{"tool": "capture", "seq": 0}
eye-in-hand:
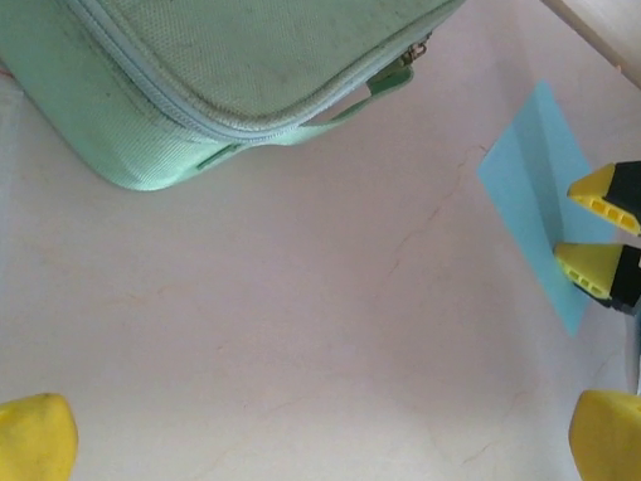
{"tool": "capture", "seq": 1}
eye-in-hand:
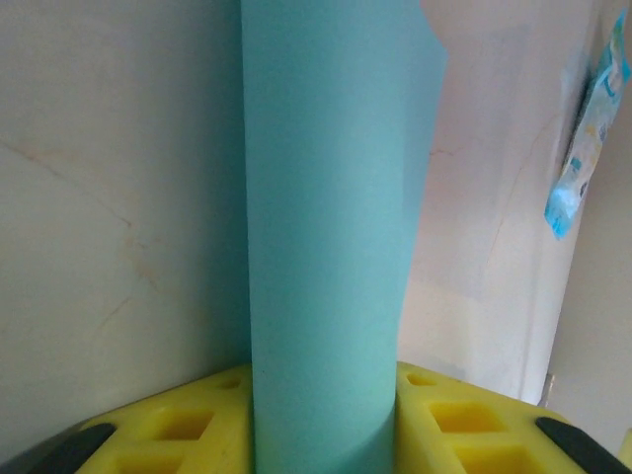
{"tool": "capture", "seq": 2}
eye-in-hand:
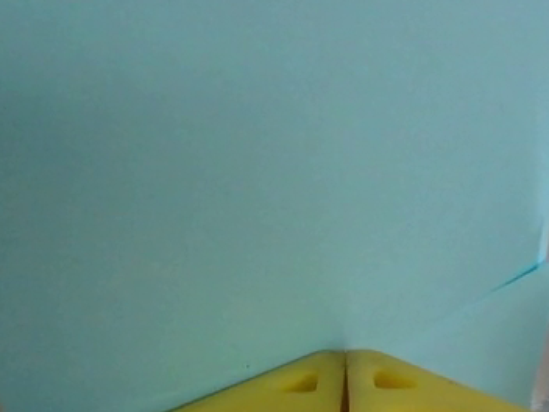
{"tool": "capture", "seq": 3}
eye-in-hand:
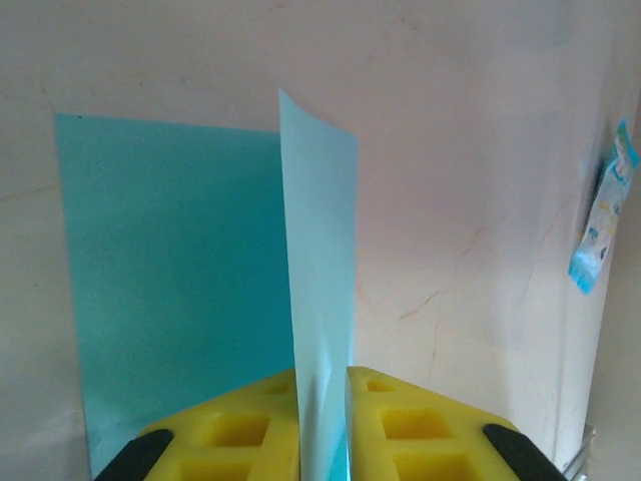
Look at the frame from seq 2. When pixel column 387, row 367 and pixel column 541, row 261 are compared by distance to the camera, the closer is pixel column 387, row 367.
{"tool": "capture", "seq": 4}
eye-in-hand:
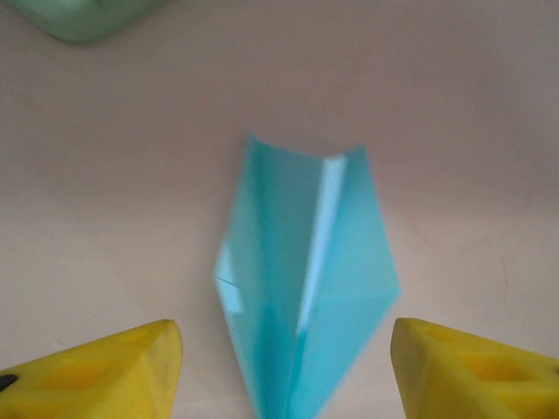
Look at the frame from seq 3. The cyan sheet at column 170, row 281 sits 0.108 m from the camera.
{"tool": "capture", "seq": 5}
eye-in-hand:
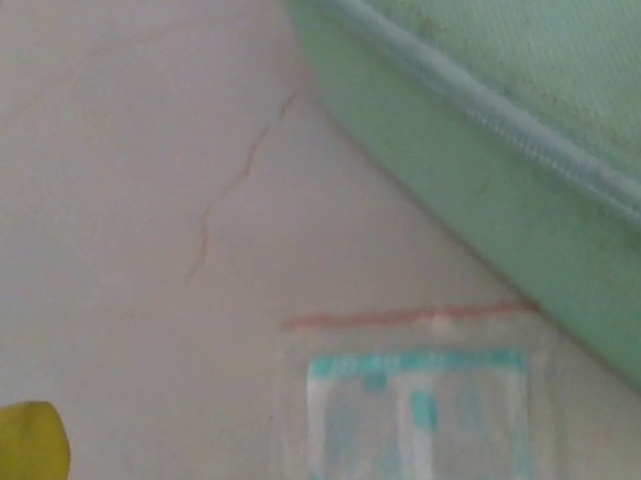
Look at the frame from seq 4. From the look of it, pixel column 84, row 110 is 0.216 m from the camera.
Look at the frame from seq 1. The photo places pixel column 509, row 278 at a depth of 0.262 m.
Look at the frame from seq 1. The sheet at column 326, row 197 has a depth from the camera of 0.060 m.
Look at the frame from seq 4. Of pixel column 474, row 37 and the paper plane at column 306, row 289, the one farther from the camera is pixel column 474, row 37.
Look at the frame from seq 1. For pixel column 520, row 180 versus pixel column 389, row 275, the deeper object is pixel column 520, row 180.
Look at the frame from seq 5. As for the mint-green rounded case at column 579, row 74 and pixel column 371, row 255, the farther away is pixel column 371, row 255.
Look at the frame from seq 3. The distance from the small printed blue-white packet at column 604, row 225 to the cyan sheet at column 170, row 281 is 0.451 m.
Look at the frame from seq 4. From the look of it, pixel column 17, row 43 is 0.214 m from the camera.
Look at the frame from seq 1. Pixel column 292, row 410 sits 0.064 m from the camera.
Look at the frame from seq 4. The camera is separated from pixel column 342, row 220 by 0.234 m.
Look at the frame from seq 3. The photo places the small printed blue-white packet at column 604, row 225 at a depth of 0.406 m.
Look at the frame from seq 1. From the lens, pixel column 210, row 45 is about 0.071 m away.
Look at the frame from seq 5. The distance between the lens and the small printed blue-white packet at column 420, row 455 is 0.174 m.
